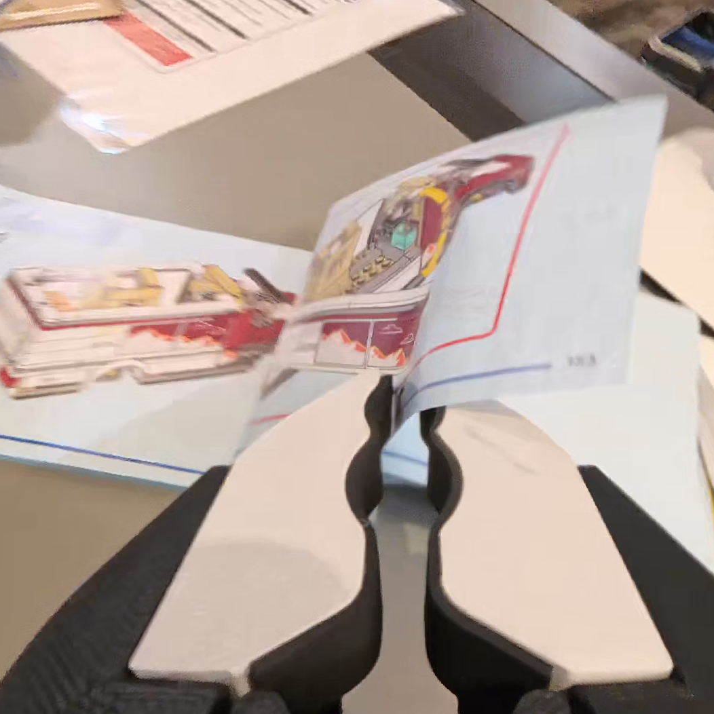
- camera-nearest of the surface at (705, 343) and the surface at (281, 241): surface at (705, 343)
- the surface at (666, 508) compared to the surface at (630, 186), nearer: surface at (630, 186)
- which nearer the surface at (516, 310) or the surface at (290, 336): surface at (516, 310)
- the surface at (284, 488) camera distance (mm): 91
